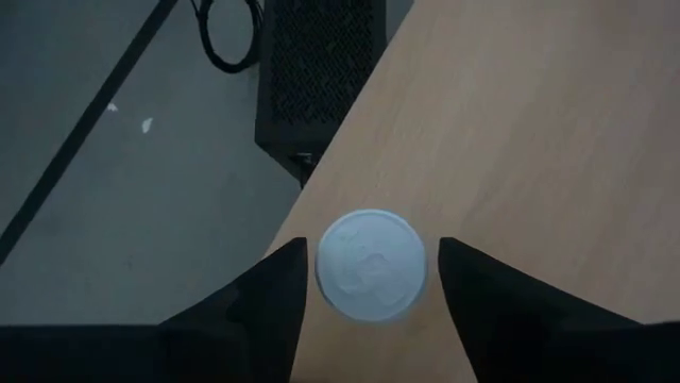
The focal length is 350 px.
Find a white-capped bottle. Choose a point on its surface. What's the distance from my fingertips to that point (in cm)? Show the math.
Where the fingertips would meet: pixel (374, 254), depth ≈ 11.0 cm
White-capped bottle: pixel (371, 265), depth ≈ 10.0 cm
Ahead = object depth - fingertip depth = 10.0 - 11.0 = -1.0 cm
Right of the fingertips ≈ -0.2 cm
Down from the fingertips ≈ 0.2 cm
Total distance = √(ahead² + right² + down²) = √((-1.0)² + (-0.2)² + 0.2²) = 1.0 cm
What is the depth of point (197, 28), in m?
1.42
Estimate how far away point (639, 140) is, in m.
0.17
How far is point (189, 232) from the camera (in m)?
1.25
